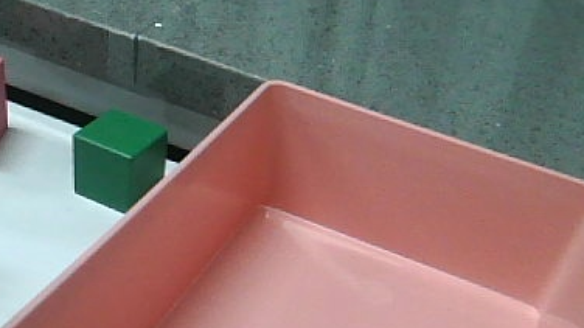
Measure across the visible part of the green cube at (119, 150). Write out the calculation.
True size ≈ 6.8 cm
Endpoints: (100, 203), (132, 116)
Size in the image = √((132 - 100)² + (203 - 116)²) = 93 px
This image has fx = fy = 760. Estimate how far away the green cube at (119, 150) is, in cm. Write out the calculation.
Depth = focal length · true size / size in the image = 760 · 6.8 / 93 = 55.6 cm
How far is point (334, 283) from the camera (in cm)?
52.2
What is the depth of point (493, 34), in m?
0.693
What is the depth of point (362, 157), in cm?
52.7
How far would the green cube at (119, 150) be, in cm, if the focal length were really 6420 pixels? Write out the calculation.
Depth = focal length · true size / size in the image = 6420 · 6.8 / 93 = 469.4 cm
